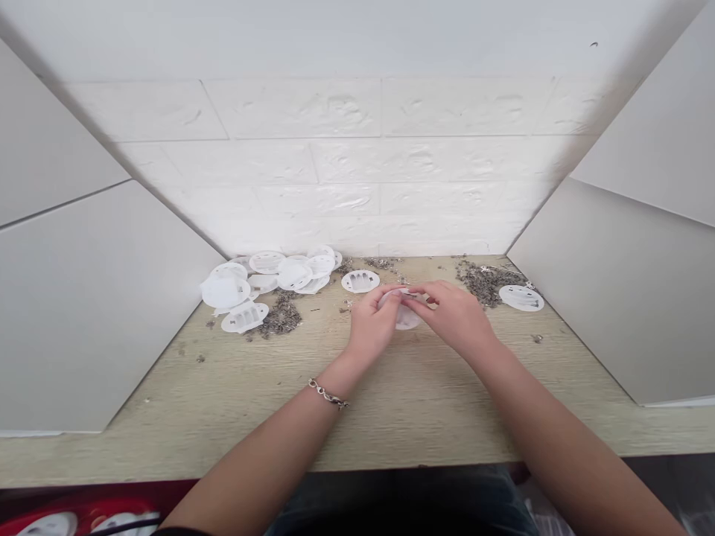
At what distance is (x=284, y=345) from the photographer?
346mm

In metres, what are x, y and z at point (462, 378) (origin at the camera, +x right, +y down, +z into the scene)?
(0.134, 0.186, 0.288)

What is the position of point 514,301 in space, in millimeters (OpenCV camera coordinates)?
(261, 74, 370)

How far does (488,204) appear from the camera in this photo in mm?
390

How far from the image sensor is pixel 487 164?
331mm

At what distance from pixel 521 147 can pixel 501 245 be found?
0.784ft

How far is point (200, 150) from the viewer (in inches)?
13.11

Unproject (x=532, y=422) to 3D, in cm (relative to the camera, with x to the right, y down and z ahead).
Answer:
(15.7, 18.5, 20.0)

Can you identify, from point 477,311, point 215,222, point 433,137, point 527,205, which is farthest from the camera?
point 215,222

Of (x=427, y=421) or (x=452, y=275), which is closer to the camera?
(x=427, y=421)

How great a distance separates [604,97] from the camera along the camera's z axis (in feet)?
0.84

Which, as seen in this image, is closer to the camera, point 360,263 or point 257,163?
point 257,163

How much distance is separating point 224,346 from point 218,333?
0.114 ft

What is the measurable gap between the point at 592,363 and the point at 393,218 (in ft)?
1.33

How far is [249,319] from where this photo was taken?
15.09 inches

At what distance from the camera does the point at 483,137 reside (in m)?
0.30

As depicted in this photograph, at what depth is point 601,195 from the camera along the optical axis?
0.990ft

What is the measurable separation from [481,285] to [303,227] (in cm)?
35.9

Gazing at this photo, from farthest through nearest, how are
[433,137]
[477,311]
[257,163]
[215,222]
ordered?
[215,222], [257,163], [433,137], [477,311]

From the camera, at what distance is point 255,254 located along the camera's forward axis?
49.6 cm

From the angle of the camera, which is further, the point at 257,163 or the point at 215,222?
the point at 215,222

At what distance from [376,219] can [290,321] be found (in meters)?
0.27

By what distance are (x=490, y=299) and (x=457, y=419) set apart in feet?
0.76
